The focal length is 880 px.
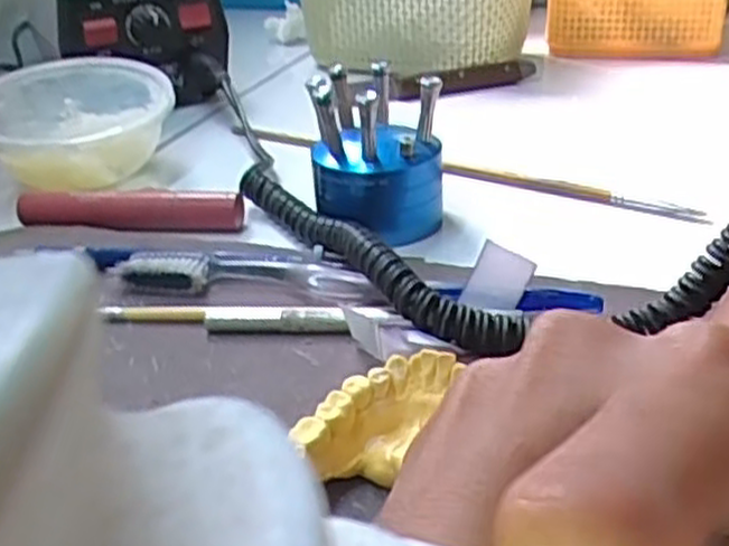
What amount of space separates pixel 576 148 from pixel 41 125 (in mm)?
370

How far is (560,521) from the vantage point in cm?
9.3

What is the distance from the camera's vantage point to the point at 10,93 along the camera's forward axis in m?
0.468

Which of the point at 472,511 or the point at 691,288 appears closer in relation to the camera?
the point at 472,511

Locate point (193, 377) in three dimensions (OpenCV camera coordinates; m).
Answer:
(-0.058, 0.036, 0.301)

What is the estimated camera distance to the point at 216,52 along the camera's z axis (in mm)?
574

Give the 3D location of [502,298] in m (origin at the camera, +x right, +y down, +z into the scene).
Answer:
(0.050, 0.009, 0.317)

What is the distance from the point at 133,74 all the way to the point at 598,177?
1.203 feet

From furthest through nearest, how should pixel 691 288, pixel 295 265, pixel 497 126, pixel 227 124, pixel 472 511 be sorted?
pixel 497 126 > pixel 227 124 > pixel 295 265 > pixel 691 288 > pixel 472 511

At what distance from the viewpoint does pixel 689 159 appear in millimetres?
663

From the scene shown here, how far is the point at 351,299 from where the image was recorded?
13.35 inches

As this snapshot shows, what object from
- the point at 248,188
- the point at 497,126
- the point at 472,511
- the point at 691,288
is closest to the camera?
the point at 472,511

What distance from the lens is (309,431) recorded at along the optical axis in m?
0.240

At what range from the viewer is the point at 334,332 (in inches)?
12.43

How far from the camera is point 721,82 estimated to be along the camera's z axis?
0.605m

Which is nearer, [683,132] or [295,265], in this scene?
[295,265]

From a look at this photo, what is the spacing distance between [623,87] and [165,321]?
389 millimetres

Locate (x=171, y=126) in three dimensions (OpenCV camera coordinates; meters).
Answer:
(-0.120, -0.091, 0.552)

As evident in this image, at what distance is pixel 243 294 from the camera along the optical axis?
354 mm

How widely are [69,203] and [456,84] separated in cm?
26.7

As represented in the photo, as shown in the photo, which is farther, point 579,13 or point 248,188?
point 579,13

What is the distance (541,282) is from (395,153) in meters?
0.090

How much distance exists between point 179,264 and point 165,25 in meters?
0.254
